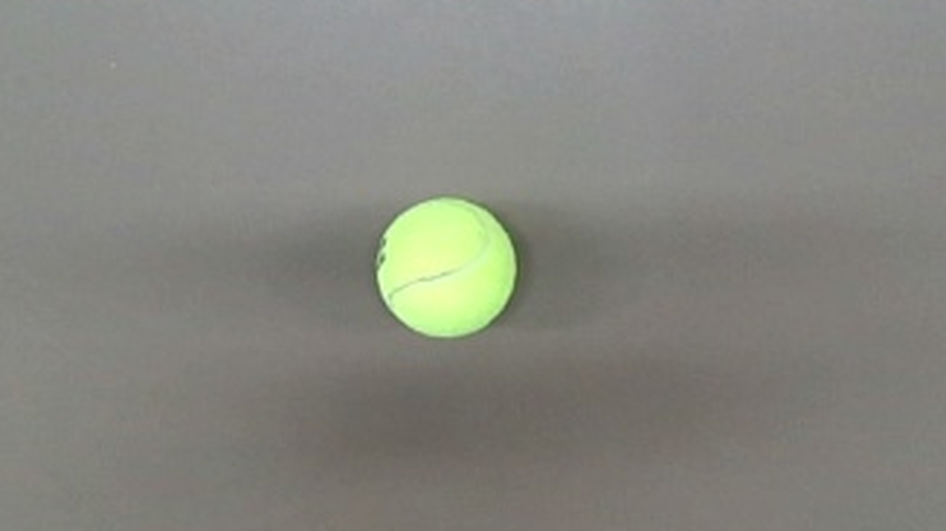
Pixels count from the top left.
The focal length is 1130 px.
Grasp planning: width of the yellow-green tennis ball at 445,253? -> 6.1 centimeters
